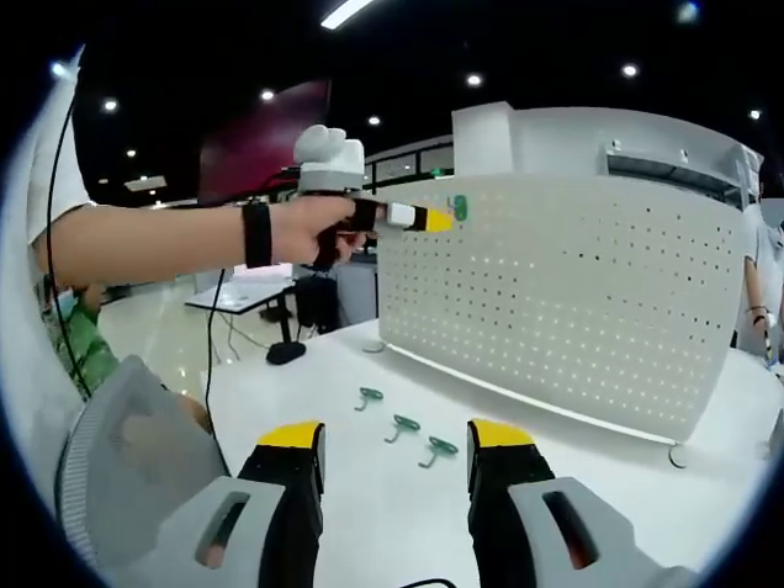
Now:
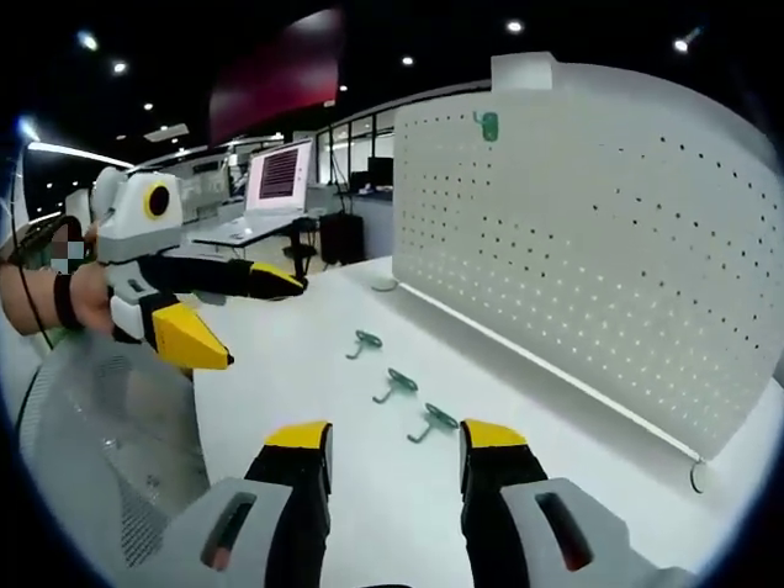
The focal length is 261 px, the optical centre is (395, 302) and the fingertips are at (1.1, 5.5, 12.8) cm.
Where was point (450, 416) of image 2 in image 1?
[450, 443]
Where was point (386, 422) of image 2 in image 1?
[396, 457]
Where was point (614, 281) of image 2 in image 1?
[583, 326]
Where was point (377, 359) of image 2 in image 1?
[381, 408]
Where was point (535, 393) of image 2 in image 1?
[520, 422]
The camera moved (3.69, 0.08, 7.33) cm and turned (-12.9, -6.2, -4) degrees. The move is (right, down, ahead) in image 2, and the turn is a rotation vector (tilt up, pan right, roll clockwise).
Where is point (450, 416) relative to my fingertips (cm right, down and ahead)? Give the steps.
In image 1: (450, 443)
Lens distortion: too large to triangulate
Estimated depth: about 26.2 cm
Right of the camera: about 6.0 cm
Down from the camera: about 12.4 cm
From the fingertips = (right, down, depth) - fingertips = (6.0, 12.4, 26.2) - (1.1, 5.5, 12.8) = (4.9, 6.9, 13.4) cm
Is that point where the fingertips would close? no
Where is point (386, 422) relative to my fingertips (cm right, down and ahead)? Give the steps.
In image 1: (396, 457)
Lens distortion: too large to triangulate
Estimated depth: about 25.5 cm
Right of the camera: about -1.0 cm
Down from the camera: about 12.6 cm
From the fingertips = (right, down, depth) - fingertips = (-1.0, 12.6, 25.5) - (1.1, 5.5, 12.8) = (-2.1, 7.1, 12.7) cm
Is that point where the fingertips would close? no
